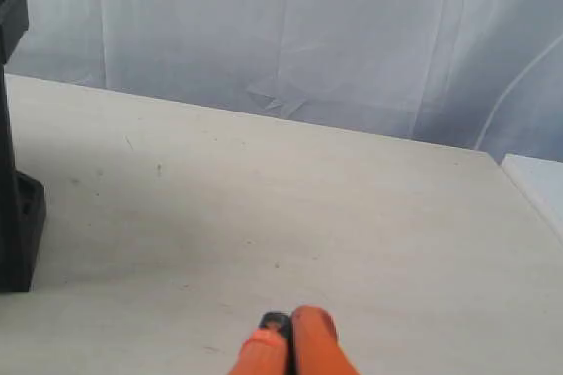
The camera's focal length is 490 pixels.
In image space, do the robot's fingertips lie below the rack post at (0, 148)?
Yes
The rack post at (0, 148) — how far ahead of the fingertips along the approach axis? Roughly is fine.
Around 18 centimeters
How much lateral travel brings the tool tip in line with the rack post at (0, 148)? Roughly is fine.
Left 17 centimeters
